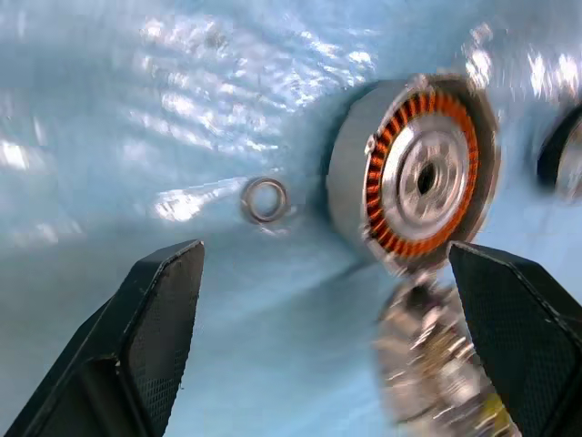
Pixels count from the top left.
Estimate the camera's range to point (178, 259). I need it in centimetres.
8.3cm, roughly.
what is distance of point (112, 333) to the camera
I need it in centimetres.
Its depth is about 6.2cm.
If I'm looking through this camera, how far away is point (529, 358) (centimetres)?
Looks like 6.9cm.
If I'm looking through this camera, how far away is point (376, 122) (centimetres)?
I'd estimate 14.0cm.
Has point (418, 179) got more than 8cm of space between it and the camera? (yes/no)
yes
Of point (50, 206) and point (514, 130), is the latter farther from the camera? (yes/no)
yes
